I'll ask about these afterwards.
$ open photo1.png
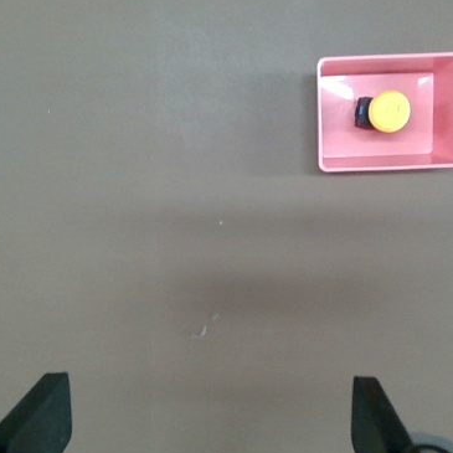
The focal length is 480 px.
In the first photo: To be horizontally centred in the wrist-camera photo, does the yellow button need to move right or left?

Left

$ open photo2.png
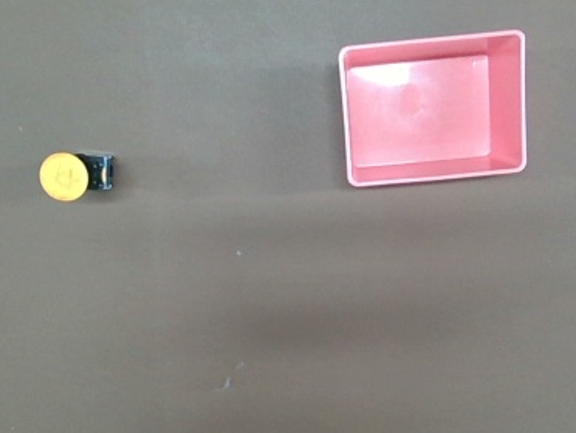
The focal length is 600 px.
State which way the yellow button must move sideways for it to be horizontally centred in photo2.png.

Right

